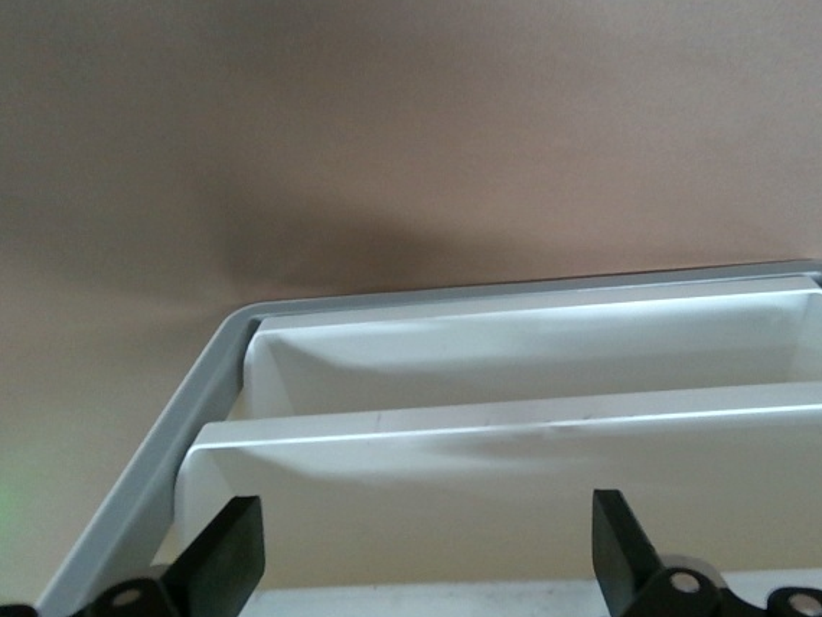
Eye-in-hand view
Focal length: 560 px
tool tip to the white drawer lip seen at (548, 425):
2 in
